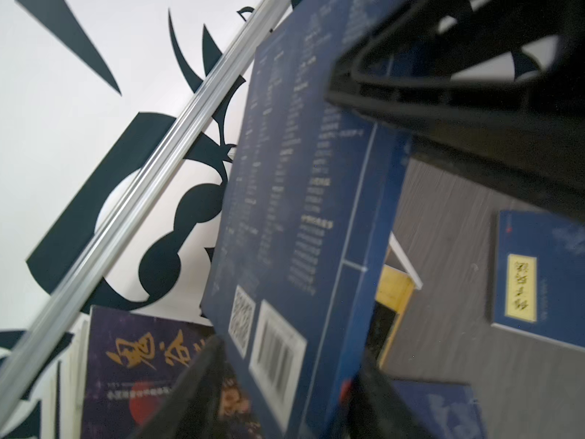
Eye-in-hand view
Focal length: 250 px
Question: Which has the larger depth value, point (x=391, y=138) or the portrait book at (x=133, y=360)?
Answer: the portrait book at (x=133, y=360)

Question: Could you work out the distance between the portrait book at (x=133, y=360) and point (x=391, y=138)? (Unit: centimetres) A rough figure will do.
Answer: 26 cm

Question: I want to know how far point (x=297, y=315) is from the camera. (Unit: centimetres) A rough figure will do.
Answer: 9 cm

